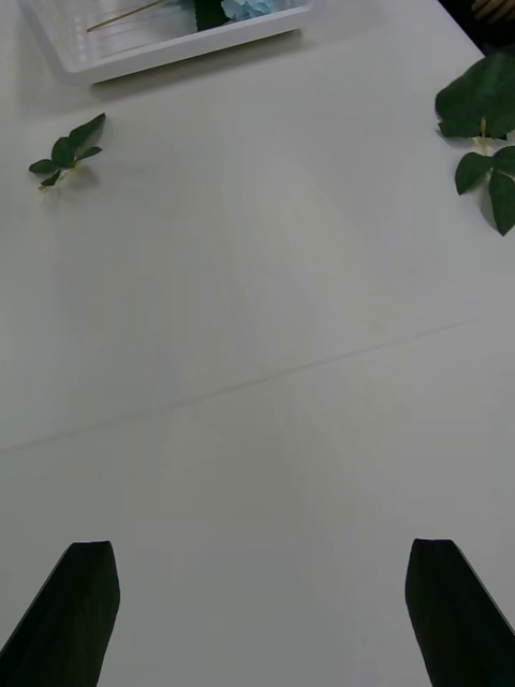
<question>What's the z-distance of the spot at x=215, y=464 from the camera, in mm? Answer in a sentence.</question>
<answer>Seen from the camera, the spot at x=215, y=464 lies at a depth of 344 millimetres.</answer>
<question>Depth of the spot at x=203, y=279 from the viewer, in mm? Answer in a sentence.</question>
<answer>In this image, the depth of the spot at x=203, y=279 is roughly 422 millimetres.</answer>
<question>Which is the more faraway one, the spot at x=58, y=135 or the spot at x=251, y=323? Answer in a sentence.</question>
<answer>Looking at the spot at x=58, y=135 and the spot at x=251, y=323, the one further back is the spot at x=58, y=135.</answer>
